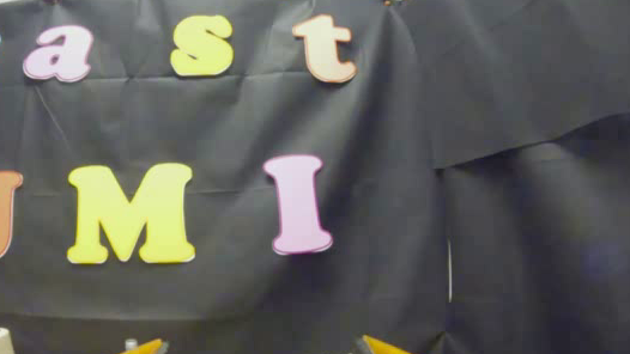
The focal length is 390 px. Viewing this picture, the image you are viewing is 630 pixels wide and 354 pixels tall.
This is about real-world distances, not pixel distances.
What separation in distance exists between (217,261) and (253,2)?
0.98 metres

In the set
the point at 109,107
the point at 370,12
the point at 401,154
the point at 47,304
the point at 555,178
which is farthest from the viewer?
the point at 370,12

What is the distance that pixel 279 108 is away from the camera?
1.12 m

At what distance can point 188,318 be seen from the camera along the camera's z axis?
93.0cm

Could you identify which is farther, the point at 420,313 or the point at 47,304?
the point at 420,313

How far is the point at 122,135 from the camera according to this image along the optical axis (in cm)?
99.3

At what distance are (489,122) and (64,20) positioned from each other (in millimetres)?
1349

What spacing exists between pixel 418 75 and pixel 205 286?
1.01 metres

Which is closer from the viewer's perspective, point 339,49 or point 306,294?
point 306,294

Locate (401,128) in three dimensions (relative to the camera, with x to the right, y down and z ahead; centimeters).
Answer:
(27.5, -17.2, 117.6)

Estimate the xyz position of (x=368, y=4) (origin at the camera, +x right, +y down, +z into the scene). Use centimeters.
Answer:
(22.3, -73.8, 131.1)

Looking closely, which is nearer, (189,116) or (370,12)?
(189,116)

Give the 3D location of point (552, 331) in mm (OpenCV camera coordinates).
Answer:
(550, 373, 669)

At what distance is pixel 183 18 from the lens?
3.674ft

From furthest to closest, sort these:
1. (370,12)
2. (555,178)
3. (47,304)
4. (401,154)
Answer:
1. (370,12)
2. (401,154)
3. (47,304)
4. (555,178)

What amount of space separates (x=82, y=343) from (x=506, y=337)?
113.3 centimetres

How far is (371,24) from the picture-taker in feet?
4.17

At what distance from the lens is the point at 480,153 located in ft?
3.13

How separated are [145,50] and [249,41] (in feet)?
1.11

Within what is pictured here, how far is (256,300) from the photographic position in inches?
38.85

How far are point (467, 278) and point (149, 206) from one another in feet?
3.01

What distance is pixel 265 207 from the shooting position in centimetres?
105.2

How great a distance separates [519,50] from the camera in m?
0.81
